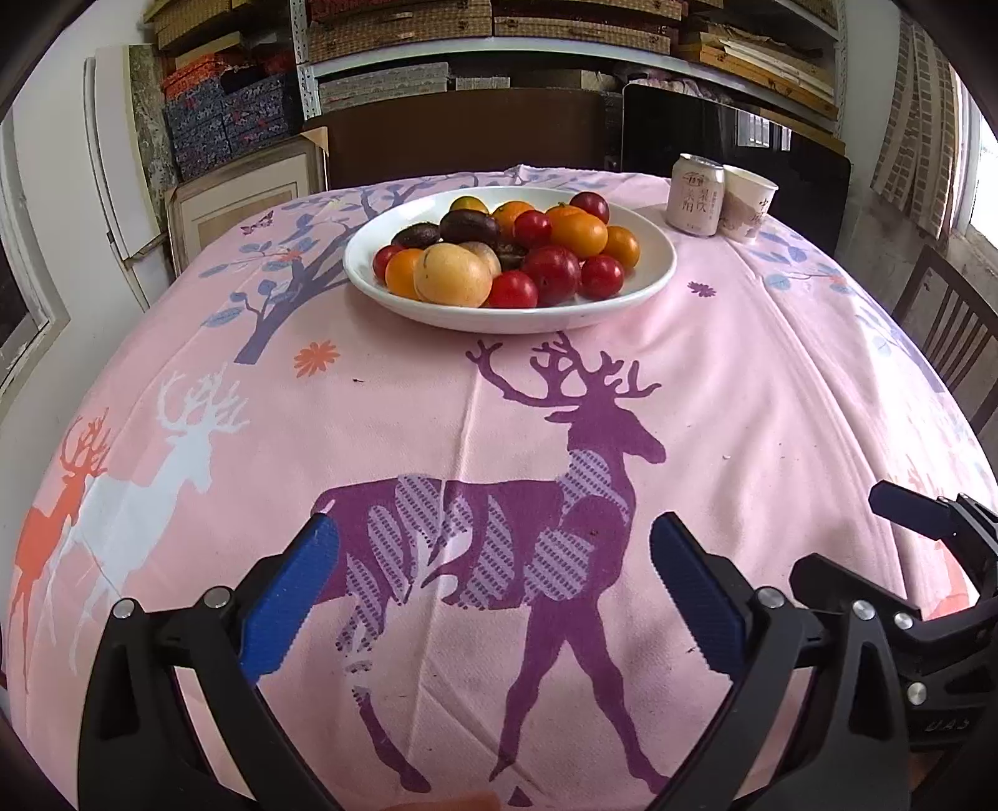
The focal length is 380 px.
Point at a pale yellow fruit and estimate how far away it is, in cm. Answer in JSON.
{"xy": [448, 274], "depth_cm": 18.6}
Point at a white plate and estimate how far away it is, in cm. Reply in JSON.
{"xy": [559, 319], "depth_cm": 19.9}
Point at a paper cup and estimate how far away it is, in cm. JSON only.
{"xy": [750, 193], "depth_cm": 30.5}
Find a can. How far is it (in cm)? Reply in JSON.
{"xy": [698, 178], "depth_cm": 31.2}
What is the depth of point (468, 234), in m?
0.225
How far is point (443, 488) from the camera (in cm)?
16.4
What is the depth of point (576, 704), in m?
0.102
